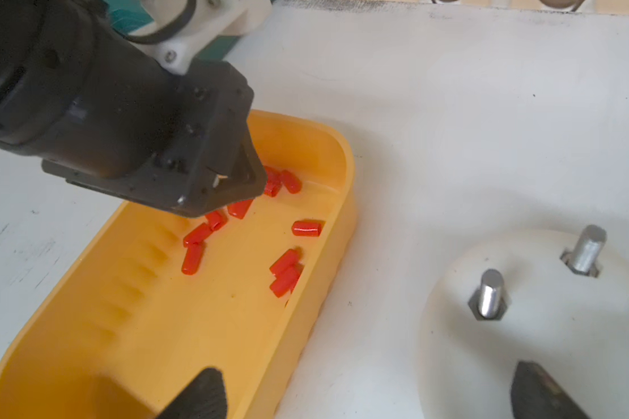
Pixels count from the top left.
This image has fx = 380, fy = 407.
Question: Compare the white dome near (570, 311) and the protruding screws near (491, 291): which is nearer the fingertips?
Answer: Of the protruding screws near (491, 291) and the white dome near (570, 311), the fingertips are closer to the protruding screws.

